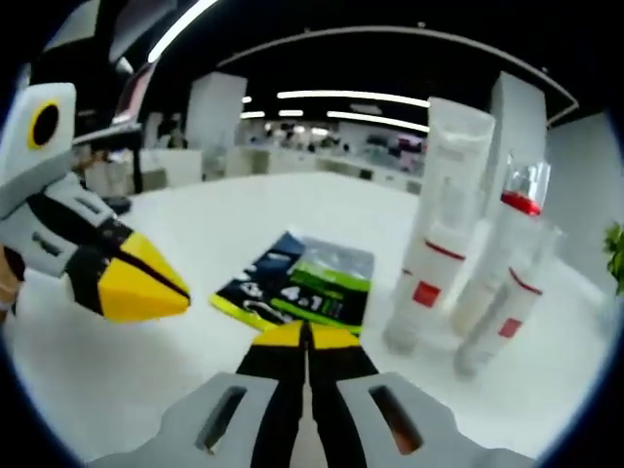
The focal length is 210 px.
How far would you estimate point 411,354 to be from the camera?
0.128 meters

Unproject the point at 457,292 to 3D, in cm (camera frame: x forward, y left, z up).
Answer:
(20.5, -18.9, -7.7)

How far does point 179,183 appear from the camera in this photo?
165.8 cm

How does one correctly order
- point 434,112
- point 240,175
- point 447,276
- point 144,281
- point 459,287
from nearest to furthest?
1. point 144,281
2. point 447,276
3. point 434,112
4. point 459,287
5. point 240,175

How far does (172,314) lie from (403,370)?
0.507 feet

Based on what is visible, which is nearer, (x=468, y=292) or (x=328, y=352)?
(x=328, y=352)

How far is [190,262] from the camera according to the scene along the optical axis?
19.8 cm

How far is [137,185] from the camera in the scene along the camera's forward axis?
620 millimetres

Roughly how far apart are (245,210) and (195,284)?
0.215 metres

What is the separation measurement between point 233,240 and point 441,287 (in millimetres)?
238

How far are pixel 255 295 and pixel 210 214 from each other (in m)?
0.215

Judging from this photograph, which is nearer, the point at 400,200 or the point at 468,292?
the point at 468,292

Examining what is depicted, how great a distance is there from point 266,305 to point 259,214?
0.725 feet

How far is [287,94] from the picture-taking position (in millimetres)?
4304

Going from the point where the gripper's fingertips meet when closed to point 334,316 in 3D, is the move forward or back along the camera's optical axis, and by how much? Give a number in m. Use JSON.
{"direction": "forward", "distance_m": 0.033}

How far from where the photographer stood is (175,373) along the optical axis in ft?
0.286

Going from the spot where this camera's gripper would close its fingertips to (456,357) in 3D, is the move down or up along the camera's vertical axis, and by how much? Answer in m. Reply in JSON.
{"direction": "down", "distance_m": 0.044}

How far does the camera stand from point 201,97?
3.218m

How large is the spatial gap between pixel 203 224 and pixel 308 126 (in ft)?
16.901

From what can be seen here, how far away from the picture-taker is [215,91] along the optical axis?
3264 millimetres

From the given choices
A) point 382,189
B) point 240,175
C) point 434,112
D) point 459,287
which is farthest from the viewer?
point 240,175

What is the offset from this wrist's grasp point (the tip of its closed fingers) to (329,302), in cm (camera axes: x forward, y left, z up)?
(4.8, -0.6, -0.7)

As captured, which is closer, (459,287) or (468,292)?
(468,292)

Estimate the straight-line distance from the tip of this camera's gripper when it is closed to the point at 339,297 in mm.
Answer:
57

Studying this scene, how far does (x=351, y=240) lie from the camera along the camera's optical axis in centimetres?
30.9

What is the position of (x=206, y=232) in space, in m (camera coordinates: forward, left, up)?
(0.266, 0.145, 0.000)

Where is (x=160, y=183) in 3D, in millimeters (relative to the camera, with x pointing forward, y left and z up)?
(1416, 1287, 425)
